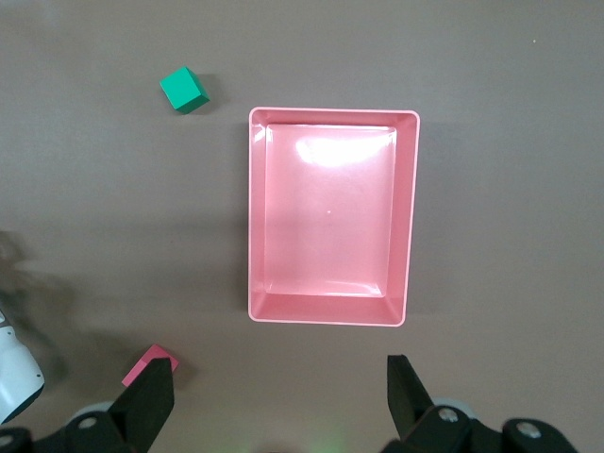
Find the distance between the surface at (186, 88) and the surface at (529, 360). 75.7 centimeters
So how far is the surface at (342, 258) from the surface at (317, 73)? 31.3 centimeters
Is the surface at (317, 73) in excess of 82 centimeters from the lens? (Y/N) N
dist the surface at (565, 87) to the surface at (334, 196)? 40.9 centimeters
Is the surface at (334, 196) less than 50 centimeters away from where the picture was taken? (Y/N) N
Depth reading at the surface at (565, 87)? 58.1 centimeters
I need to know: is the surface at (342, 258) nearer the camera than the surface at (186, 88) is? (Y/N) N
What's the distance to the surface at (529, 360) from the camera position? 66.2 centimeters
